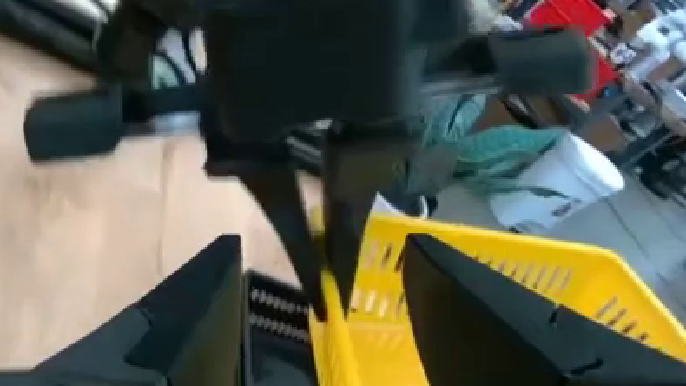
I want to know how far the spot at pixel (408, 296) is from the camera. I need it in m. 0.105 m.
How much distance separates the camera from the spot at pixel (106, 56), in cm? 49.8 cm.
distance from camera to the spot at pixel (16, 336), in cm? 32.1 cm.
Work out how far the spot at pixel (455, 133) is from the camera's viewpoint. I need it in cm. 57.2 cm.
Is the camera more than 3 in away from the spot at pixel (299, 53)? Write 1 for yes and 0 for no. 1
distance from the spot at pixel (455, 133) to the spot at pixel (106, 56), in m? 0.345 m.
